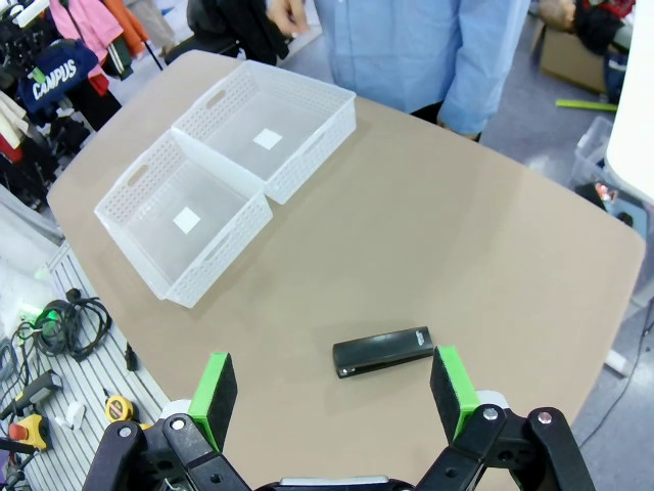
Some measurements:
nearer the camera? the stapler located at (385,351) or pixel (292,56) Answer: The stapler located at (385,351)
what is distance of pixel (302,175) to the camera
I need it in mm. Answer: 575 millimetres
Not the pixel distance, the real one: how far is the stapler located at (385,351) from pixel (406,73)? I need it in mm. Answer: 483 millimetres
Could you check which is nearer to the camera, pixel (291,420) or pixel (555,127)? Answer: Pixel (291,420)
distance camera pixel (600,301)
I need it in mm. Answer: 393 millimetres
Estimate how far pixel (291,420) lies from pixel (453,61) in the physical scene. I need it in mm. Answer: 630 millimetres
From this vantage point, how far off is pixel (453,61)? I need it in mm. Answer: 576 millimetres
